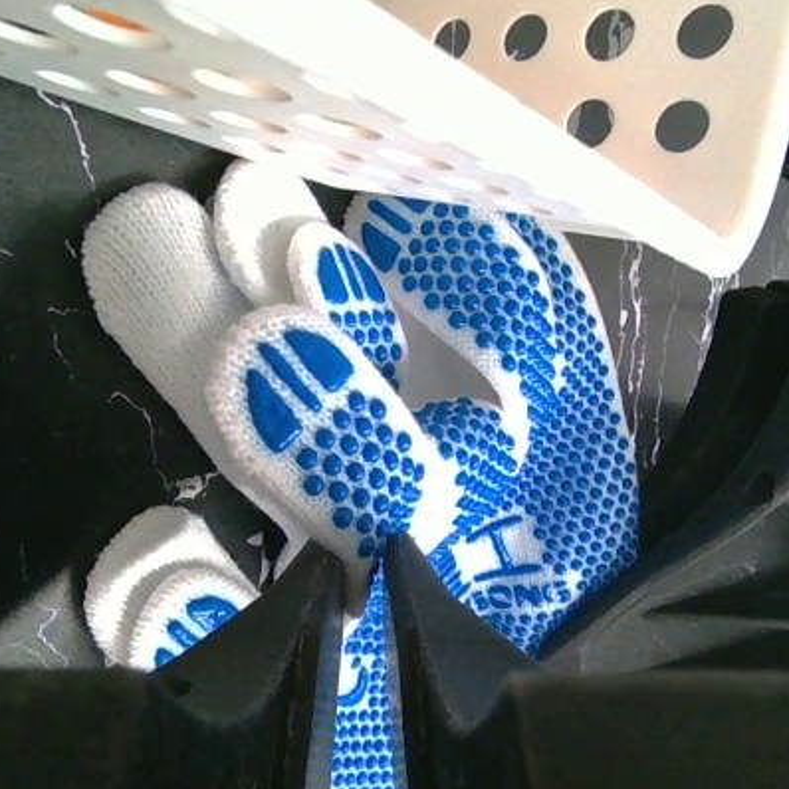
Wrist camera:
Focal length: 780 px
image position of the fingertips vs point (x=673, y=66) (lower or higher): lower
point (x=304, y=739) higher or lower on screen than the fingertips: lower
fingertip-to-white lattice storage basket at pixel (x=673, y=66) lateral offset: 5 cm to the right
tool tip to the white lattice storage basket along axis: 5 cm
